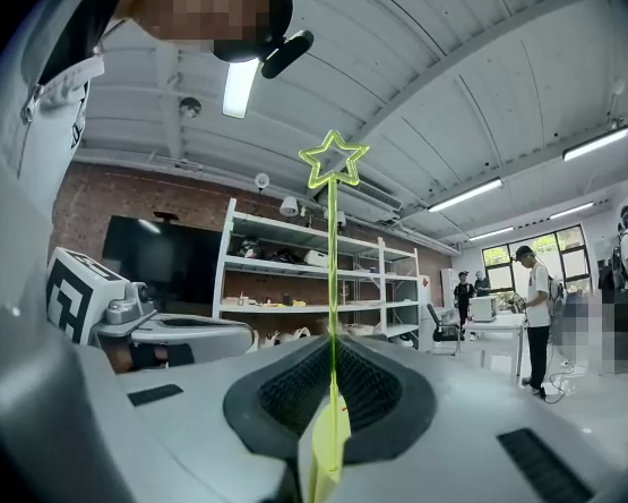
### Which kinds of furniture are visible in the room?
Shelving, a desk and an office chair

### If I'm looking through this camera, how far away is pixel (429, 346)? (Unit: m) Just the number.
2.81

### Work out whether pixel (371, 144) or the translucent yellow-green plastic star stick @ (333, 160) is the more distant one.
translucent yellow-green plastic star stick @ (333, 160)

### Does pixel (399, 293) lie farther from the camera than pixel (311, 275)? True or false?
true

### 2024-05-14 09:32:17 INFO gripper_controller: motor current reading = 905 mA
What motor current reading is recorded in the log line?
The recorded motor current reading is 905 mA.

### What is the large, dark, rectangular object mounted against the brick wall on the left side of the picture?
A flat-screen display

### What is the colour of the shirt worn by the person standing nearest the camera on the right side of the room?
The shirt is white.

